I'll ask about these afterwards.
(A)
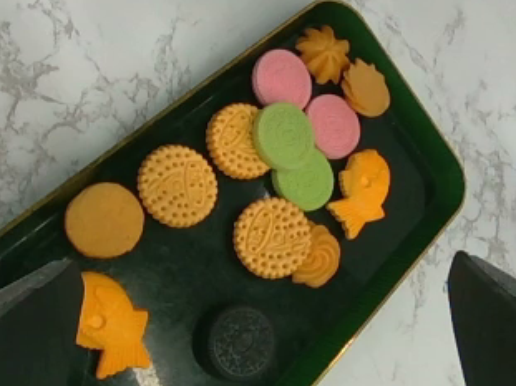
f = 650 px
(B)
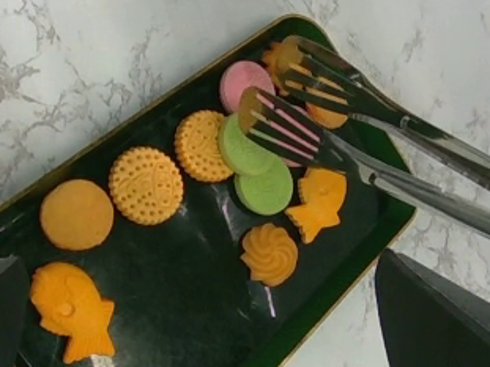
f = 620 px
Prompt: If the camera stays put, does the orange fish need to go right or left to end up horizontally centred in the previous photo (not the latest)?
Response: Left.

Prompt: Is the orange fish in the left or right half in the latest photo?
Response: Left.

